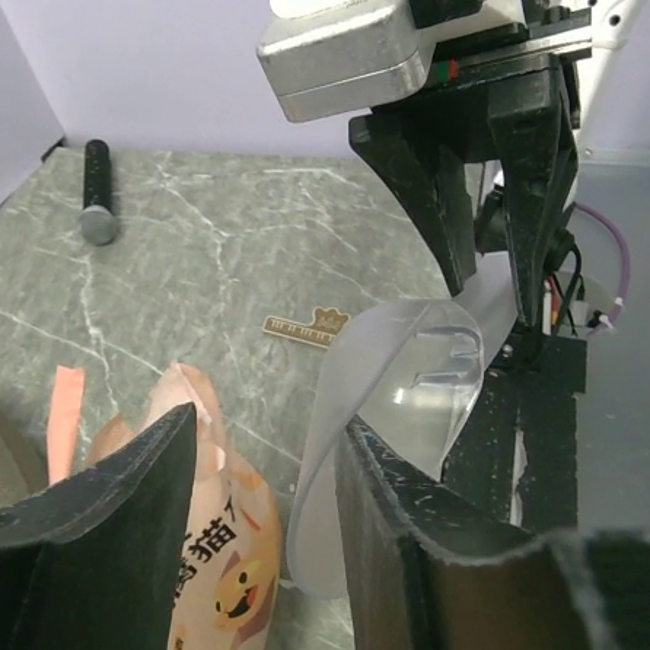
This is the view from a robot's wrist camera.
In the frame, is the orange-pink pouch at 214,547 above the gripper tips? No.
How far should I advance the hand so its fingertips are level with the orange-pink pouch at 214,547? 5.1 cm.
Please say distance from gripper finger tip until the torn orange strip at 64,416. 14.6 cm.
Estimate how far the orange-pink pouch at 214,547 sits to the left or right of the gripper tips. Left 4.0 cm.
